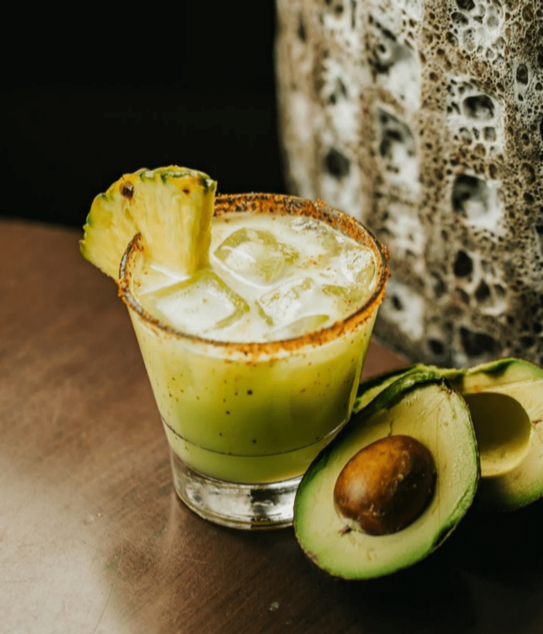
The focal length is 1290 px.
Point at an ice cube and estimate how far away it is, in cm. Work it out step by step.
Position in the image: (196, 304)
Endpoints: (140, 302), (248, 305)
Size in pixels = √((248 − 140)² + (305 − 302)²) = 108 px
Physical size ≈ 3.7 cm
Depth = focal length × physical size ÷ size in pixels = 1290 × 3.7 ÷ 108 = 44.2 cm
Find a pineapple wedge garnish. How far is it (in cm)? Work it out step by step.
Position in the image: (153, 217)
Endpoints: (80, 240), (212, 204)
Size in pixels = √((212 − 80)² + (240 − 204)²) = 137 px
Physical size ≈ 4.8 cm
Depth = focal length × physical size ÷ size in pixels = 1290 × 4.8 ÷ 137 = 45.2 cm
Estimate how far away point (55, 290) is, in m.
0.601
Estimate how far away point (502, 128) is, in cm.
51.0
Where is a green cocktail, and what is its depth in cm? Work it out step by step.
Position in the image: (255, 348)
Endpoints: (215, 518), (291, 196)
Size in pixels = √((291 − 215)² + (518 − 196)²) = 331 px
Physical size ≈ 11.7 cm
Depth = focal length × physical size ÷ size in pixels = 1290 × 11.7 ÷ 331 = 45.6 cm
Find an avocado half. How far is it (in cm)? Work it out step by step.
Position in the image: (372, 424)
Endpoints: (324, 569), (457, 394)
Size in pixels = √((457 − 324)² + (569 − 394)²) = 220 px
Physical size ≈ 7.3 cm
Depth = focal length × physical size ÷ size in pixels = 1290 × 7.3 ÷ 220 = 42.8 cm
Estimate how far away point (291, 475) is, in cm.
46.7
